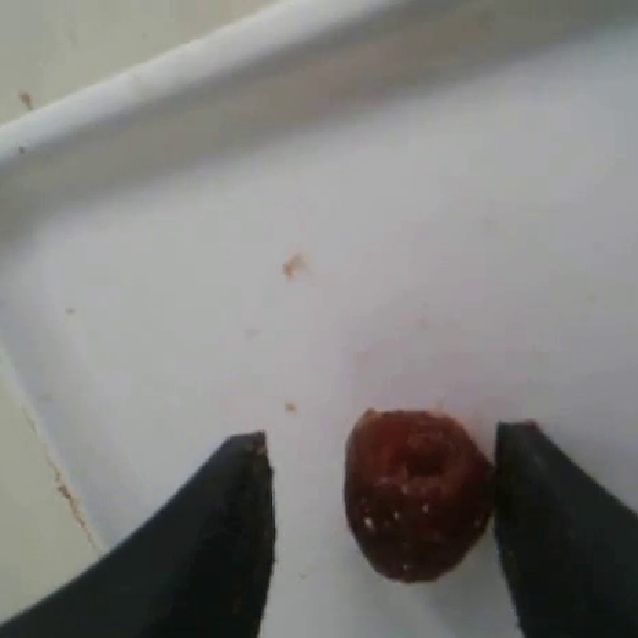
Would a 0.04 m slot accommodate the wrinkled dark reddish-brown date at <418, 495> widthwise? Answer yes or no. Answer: Yes.
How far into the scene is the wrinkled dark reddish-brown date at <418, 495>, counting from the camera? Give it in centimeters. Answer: About 11.2 cm.
